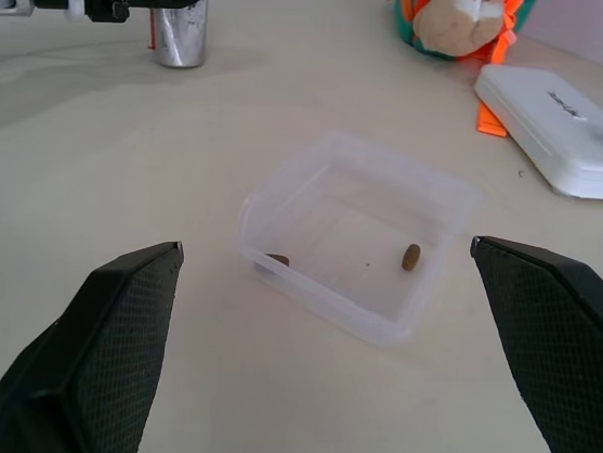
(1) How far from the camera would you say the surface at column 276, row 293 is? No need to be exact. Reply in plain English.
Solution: Looks like 23cm.
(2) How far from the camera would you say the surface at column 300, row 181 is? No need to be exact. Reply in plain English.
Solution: Looks like 30cm.
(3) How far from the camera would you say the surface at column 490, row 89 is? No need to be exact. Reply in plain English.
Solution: Looks like 41cm.
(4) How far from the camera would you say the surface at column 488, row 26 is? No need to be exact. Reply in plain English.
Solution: Looks like 41cm.
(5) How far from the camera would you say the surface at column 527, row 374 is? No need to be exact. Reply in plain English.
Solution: Looks like 8cm.
